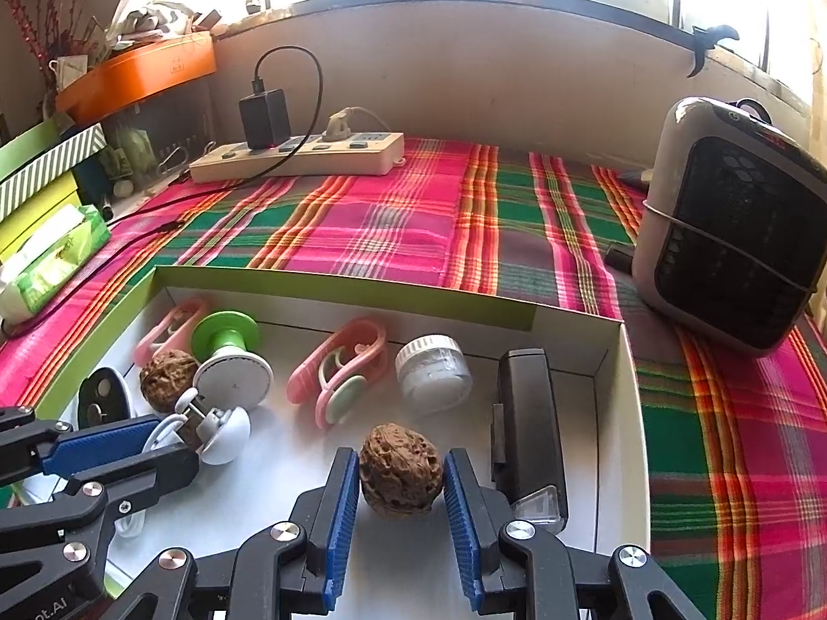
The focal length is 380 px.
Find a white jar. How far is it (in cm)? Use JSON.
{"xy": [434, 372], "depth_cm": 13.3}
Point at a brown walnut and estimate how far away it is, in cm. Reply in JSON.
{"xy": [400, 475], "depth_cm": 10.7}
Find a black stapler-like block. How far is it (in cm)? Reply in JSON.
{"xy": [526, 426], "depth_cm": 11.5}
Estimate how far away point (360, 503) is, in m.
0.126
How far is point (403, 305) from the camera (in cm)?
15.8
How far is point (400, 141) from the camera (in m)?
0.343
